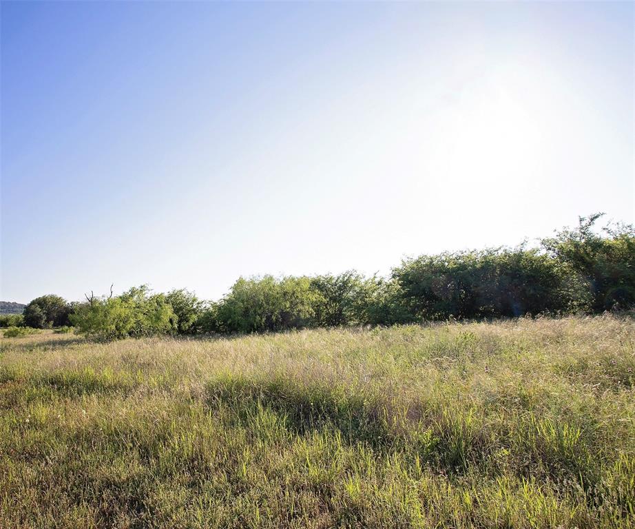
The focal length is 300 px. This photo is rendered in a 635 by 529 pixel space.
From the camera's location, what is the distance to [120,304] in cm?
1959

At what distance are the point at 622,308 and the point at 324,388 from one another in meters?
19.1

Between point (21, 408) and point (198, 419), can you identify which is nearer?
point (198, 419)

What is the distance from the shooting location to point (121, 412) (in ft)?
14.7

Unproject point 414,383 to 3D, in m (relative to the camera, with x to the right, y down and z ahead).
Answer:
(1.55, 1.89, 4.78)

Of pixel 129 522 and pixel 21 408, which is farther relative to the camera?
pixel 21 408

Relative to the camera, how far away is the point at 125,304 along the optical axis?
19.8m

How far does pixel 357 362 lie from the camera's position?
6340mm

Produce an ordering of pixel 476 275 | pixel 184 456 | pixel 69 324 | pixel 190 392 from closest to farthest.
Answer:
pixel 184 456 < pixel 190 392 < pixel 476 275 < pixel 69 324

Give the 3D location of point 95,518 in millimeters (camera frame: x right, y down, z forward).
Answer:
(-1929, 2204, 2609)

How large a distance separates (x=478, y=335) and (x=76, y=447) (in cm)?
901

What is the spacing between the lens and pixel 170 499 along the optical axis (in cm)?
268

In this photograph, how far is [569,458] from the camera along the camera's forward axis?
112 inches

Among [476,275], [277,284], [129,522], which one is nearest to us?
[129,522]

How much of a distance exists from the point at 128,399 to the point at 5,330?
41.0m

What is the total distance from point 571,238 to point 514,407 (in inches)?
781

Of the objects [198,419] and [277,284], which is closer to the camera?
[198,419]

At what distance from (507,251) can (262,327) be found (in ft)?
56.5

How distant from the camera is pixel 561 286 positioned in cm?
1789

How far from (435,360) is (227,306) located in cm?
1863

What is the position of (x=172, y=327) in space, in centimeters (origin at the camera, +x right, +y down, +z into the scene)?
(-1145, 498, 2373)

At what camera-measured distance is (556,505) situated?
2.21 meters

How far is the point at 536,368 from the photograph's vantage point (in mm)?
5273
